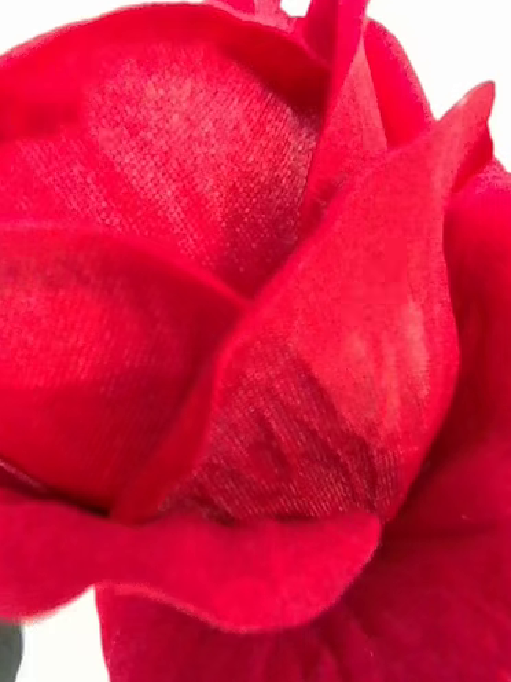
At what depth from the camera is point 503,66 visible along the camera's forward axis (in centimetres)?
9.5

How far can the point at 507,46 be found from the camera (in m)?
0.09

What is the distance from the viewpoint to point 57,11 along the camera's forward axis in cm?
8.7

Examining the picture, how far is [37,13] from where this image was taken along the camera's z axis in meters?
0.09

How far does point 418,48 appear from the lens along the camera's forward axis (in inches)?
3.66

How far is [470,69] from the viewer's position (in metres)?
0.09

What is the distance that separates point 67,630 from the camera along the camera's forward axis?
109 mm

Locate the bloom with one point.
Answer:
(217, 367)
